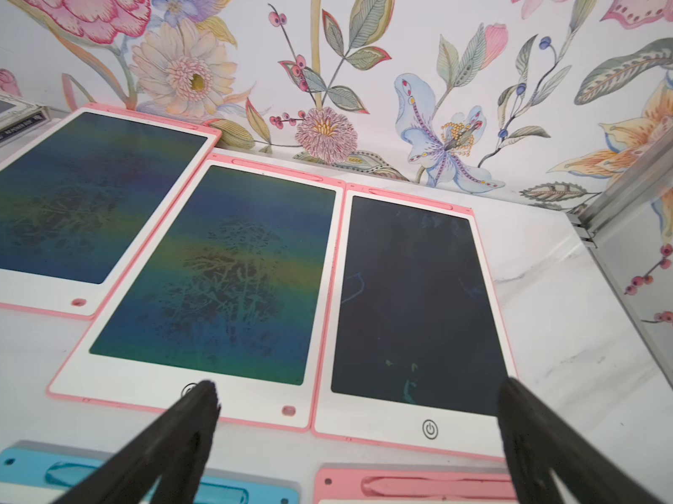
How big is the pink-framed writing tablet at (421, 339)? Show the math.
Actual size ≈ 29.4 cm
Opposite edges: (406, 447), (441, 202)
Size in pixels = √((441 − 406)² + (447 − 202)²) = 247 px
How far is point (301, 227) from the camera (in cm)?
33.9
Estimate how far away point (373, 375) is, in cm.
24.9
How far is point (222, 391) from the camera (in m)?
0.219
